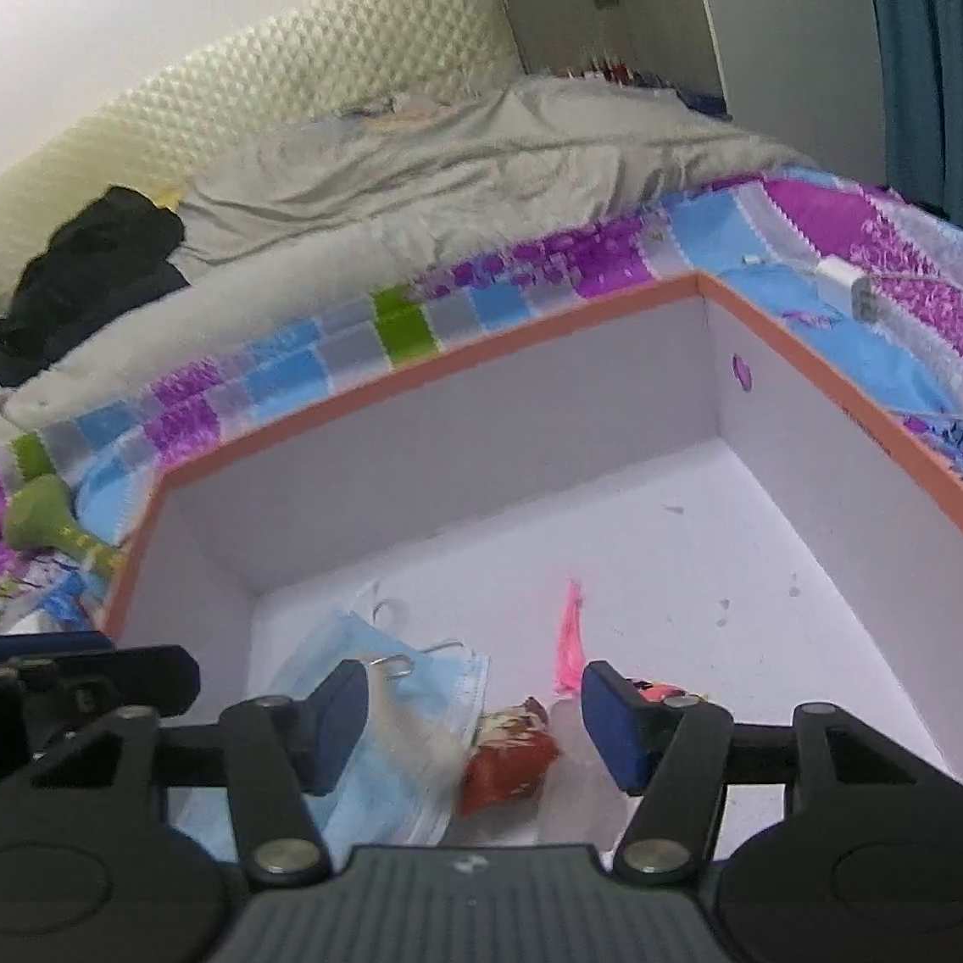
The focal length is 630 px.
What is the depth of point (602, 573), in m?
0.34
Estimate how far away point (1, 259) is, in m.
1.44
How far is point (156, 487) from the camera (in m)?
0.33
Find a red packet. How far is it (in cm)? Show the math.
Pixel: (507, 753)
Edges: (464, 769), (553, 738)
Span in pixels = sqrt((553 - 464)^2 + (769 - 738)^2) = 94 px
Real span ≈ 3.8 cm
Depth = focal length * real span / span in pixels = 630 * 3.8 / 94 = 25.5 cm
